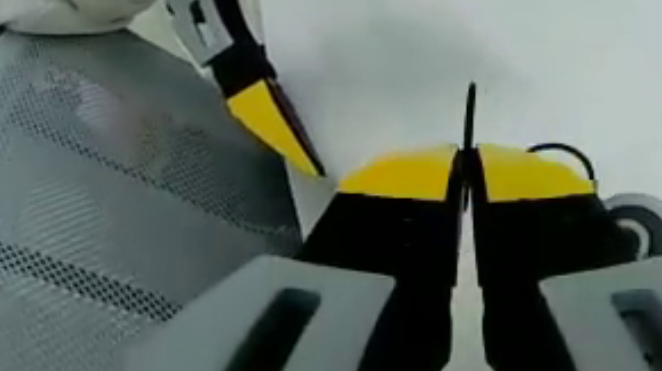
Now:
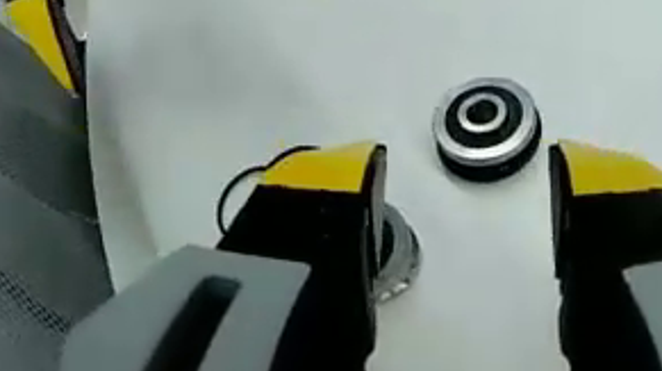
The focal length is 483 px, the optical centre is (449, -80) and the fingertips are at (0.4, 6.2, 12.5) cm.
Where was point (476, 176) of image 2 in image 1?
out of view
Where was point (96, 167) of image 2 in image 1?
[296, 191]
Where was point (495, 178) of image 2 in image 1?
out of view
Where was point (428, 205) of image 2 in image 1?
out of view
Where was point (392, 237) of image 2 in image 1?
[635, 231]
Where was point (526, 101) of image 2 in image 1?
out of view
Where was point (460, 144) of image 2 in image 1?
out of view
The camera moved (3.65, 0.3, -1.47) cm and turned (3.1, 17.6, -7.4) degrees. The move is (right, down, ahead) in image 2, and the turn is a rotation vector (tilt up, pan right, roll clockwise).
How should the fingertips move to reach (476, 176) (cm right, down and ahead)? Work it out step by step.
Same point in image 1: out of view, so can't triangulate
Estimated depth ≈ 17.1 cm
Right of the camera ≈ 1.0 cm
Down from the camera ≈ 10.0 cm
From the fingertips = (right, down, depth) - fingertips = (1.0, 10.0, 17.1) - (0.4, 6.2, 12.5) = (0.6, 3.8, 4.6) cm
Between the fingers? no
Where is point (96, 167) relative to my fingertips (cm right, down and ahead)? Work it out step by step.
Same point in image 1: (296, 191)
Lens distortion: too large to triangulate
Estimated depth ≈ 20.2 cm
Right of the camera ≈ -21.1 cm
Down from the camera ≈ 14.7 cm
From the fingertips = (right, down, depth) - fingertips = (-21.1, 14.7, 20.2) - (0.4, 6.2, 12.5) = (-21.5, 8.5, 7.7) cm
Between the fingers? no
